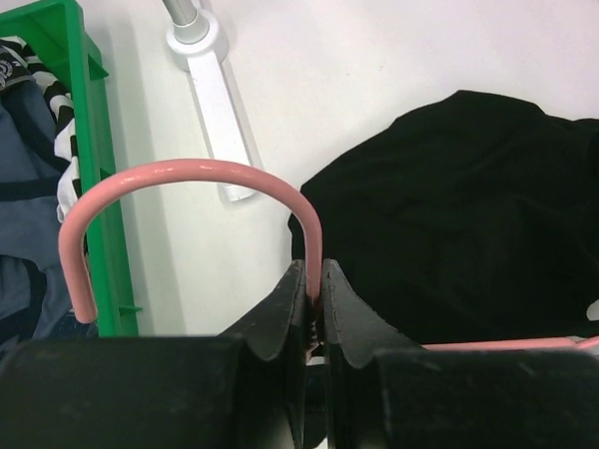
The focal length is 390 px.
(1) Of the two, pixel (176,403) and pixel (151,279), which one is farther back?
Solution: pixel (151,279)
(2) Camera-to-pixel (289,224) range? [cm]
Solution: 32.7 cm
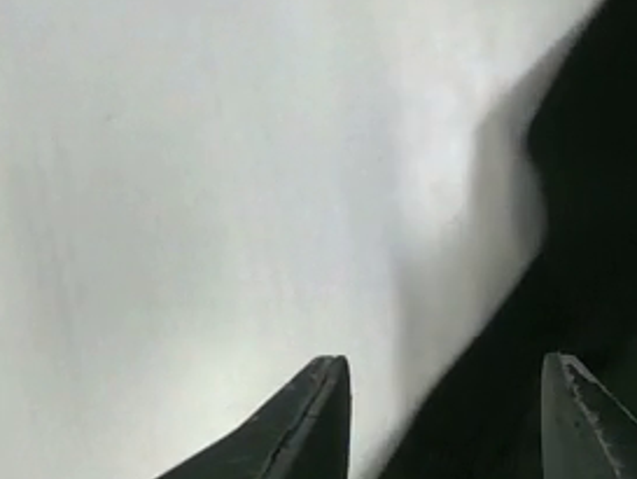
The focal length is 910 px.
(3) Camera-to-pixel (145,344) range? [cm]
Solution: 23.4 cm
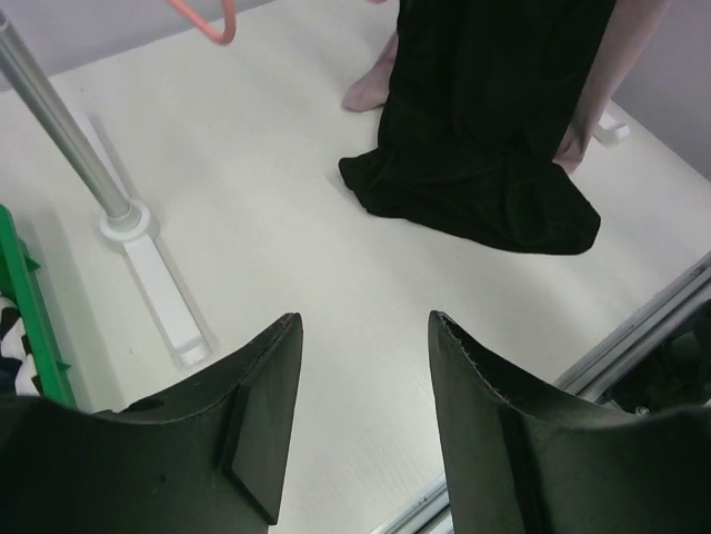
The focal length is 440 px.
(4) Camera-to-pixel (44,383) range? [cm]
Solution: 36.5 cm
